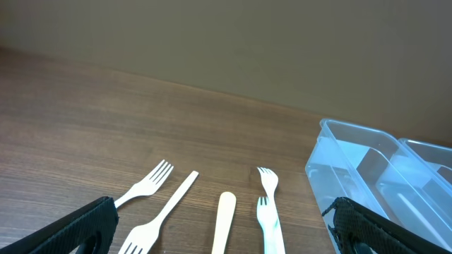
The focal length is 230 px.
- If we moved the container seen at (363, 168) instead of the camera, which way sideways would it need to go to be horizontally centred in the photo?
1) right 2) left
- 2
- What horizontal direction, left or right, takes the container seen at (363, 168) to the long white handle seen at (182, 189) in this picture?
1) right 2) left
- 2
